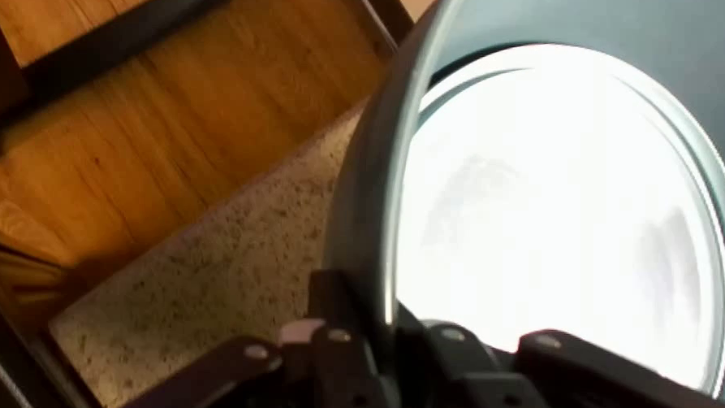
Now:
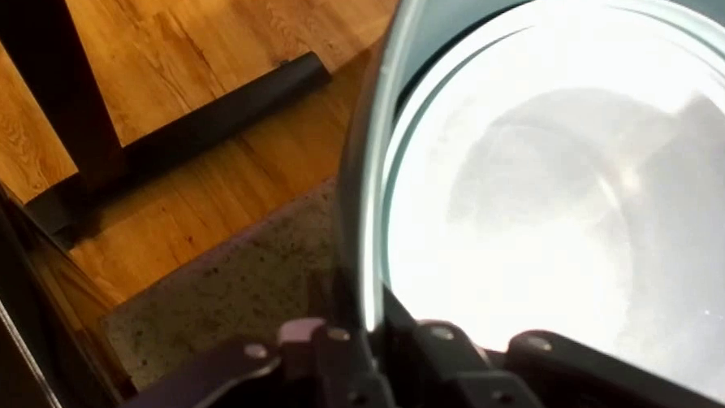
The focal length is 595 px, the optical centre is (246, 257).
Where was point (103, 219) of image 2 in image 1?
[6, 141]
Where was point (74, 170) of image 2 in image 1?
out of view
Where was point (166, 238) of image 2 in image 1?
[72, 158]
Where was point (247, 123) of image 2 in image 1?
[149, 42]
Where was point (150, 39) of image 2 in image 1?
out of view
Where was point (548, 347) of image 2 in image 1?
on the gripper
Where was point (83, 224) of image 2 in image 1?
out of view
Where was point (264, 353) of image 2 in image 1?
on the gripper
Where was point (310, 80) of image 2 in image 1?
out of view
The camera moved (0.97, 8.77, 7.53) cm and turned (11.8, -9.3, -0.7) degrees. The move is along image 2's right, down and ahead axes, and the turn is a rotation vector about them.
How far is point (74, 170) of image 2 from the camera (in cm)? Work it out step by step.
Match in image 1: out of view, so can't triangulate
Depth by eye ≈ 116.1 cm
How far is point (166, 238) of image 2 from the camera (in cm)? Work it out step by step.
Match in image 1: (72, 158)
Lens distortion: small
With the camera's turn undone = (72, 158) rotated by (-11.8, 9.3, 0.7) degrees = (175, 281)
Disparity in y = 281 − 238 = 43 px
Pixels from centre = 281 − 257 = 24 px
Depth = (focal length × move down − pixels from centre × move ahead) / disparity = (595 × 8.77 − 24 × 7.53) / 43 = (5218.15 − 180.72) / 43 = 5037.43 / 43 = 117.1 cm
